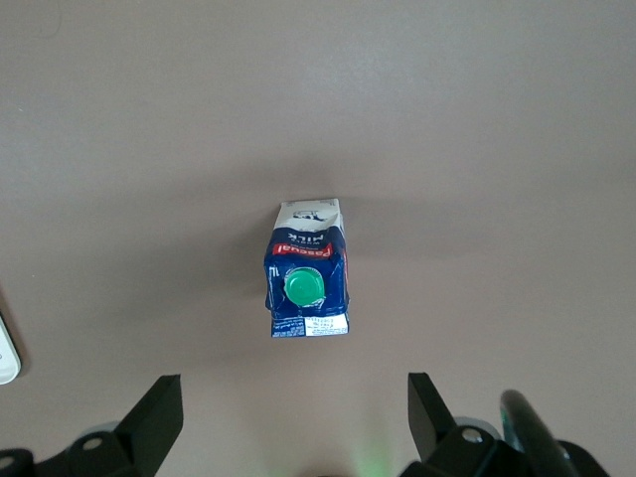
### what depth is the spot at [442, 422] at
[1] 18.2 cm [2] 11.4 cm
2

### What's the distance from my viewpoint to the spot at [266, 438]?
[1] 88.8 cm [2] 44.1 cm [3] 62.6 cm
3

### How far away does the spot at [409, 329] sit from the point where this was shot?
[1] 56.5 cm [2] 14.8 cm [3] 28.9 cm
1

